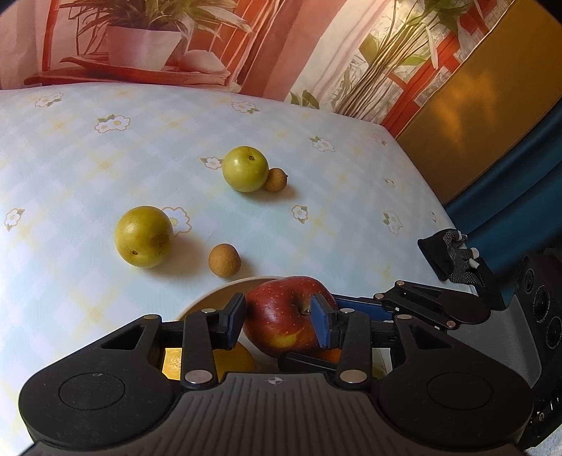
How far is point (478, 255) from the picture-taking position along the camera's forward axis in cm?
40.6

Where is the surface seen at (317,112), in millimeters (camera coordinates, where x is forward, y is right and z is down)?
(464, 82, -243)

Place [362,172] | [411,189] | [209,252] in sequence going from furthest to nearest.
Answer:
[411,189] → [362,172] → [209,252]

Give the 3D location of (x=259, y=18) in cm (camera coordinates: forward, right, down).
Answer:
(34.0, -2.8, -38.4)

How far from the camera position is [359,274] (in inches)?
11.26

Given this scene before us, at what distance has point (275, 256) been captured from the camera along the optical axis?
0.25 meters

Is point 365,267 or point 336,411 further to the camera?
point 365,267

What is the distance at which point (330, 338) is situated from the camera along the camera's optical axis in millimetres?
104

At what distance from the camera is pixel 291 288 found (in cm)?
16.1

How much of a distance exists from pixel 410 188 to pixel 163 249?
457 mm

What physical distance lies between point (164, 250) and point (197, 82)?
15.80 inches

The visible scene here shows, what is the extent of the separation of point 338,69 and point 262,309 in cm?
54.8

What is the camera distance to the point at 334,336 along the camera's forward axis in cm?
10.3

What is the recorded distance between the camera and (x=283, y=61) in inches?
17.49

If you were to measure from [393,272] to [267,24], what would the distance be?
0.46 meters

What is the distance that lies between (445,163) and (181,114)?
2.542ft

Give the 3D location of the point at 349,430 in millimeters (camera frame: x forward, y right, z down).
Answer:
(41, 15, 40)

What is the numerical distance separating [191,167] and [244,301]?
0.18m

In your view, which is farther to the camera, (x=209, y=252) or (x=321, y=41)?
(x=321, y=41)

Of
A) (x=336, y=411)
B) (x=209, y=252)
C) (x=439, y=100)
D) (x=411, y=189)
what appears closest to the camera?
(x=336, y=411)

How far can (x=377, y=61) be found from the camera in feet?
1.53

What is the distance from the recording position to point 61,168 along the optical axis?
0.20 m

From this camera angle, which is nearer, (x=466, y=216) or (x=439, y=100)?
(x=439, y=100)
